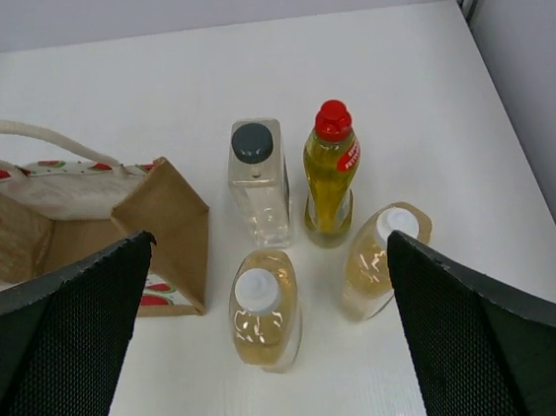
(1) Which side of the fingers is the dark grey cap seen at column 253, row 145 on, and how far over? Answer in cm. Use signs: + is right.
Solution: -1.5
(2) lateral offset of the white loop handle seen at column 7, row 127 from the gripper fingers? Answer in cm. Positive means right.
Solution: -18.4
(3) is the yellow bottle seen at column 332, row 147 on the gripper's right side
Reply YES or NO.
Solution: YES.
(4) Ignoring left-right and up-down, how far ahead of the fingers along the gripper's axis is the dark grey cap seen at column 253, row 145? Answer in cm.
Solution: 15.4
